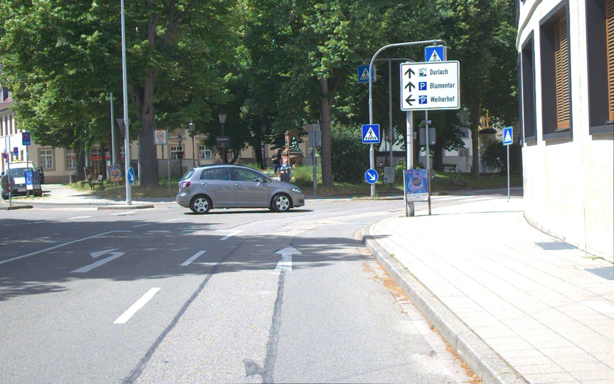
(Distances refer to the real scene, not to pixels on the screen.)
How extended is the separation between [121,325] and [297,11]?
42164 mm

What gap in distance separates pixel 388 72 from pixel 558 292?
49998 millimetres

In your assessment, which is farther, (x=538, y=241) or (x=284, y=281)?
(x=538, y=241)

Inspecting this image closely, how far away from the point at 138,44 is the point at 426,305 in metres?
37.8

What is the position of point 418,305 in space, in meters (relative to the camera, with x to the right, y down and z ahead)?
(1.20, 1.23, 11.62)

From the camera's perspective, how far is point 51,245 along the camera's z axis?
20392mm

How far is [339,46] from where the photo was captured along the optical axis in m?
49.8

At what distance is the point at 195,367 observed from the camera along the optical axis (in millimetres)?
8031

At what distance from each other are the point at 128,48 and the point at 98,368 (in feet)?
132

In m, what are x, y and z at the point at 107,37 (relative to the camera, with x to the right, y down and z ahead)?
(-8.35, -6.36, 46.48)

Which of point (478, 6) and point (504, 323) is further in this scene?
point (478, 6)

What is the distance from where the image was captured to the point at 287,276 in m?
14.8

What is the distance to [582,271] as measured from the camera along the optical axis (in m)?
13.0

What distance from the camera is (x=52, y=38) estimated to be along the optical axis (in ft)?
156

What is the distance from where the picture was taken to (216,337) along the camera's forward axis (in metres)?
9.55

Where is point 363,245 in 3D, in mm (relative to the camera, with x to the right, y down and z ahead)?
(1089, 1075, 20515)

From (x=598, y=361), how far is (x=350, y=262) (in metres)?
9.62

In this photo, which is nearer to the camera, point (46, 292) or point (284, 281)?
point (46, 292)

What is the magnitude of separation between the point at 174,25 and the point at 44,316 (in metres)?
45.3

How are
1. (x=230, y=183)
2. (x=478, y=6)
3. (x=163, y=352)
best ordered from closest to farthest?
(x=163, y=352) → (x=230, y=183) → (x=478, y=6)

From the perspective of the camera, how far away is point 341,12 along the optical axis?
1978 inches

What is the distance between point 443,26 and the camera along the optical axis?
175 feet

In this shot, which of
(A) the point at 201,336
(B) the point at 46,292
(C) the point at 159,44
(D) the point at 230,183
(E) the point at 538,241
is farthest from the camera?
(C) the point at 159,44
